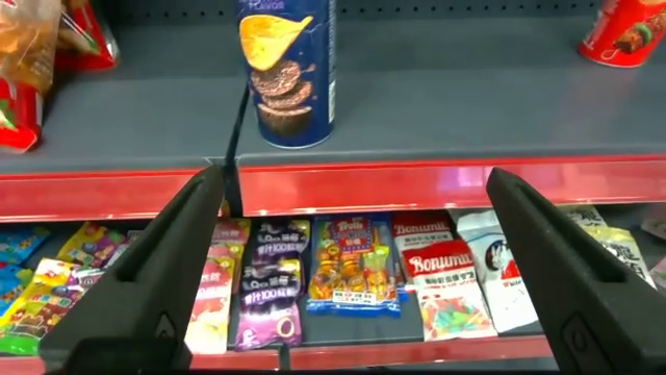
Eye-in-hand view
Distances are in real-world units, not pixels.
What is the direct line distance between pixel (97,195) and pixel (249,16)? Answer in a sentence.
The direct distance between pixel (97,195) and pixel (249,16) works out to 7.4 in.

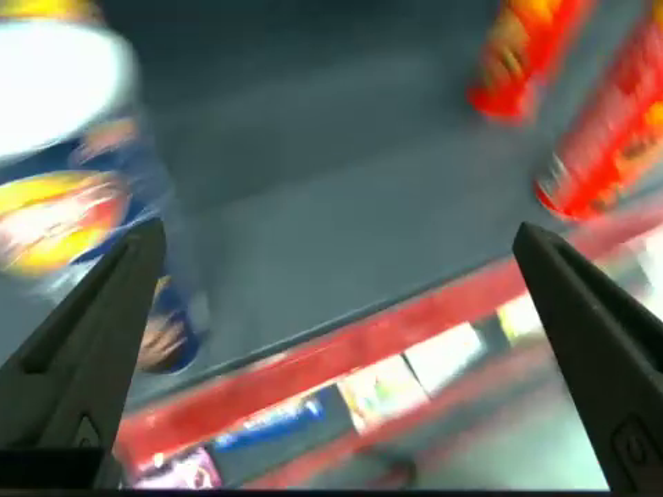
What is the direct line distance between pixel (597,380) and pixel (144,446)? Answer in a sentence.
The direct distance between pixel (597,380) and pixel (144,446) works out to 10.4 in.

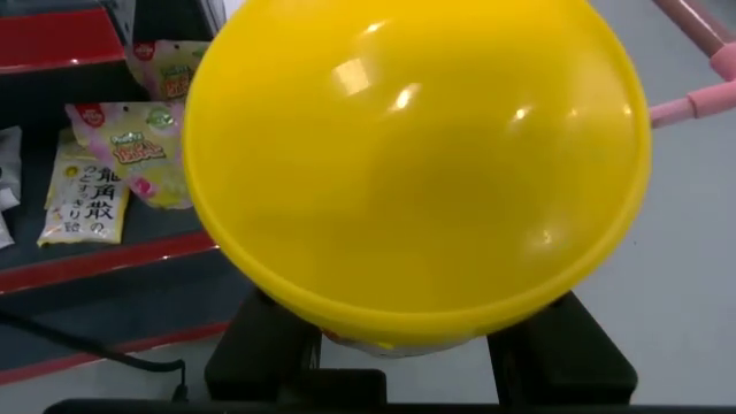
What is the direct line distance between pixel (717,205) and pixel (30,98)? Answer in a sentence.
The direct distance between pixel (717,205) and pixel (30,98) works out to 75.3 in.

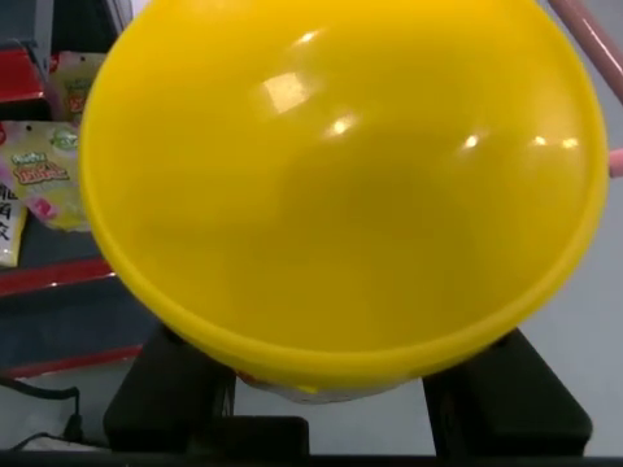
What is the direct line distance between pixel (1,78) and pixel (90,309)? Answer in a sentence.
The direct distance between pixel (1,78) and pixel (90,309) works out to 31.7 in.

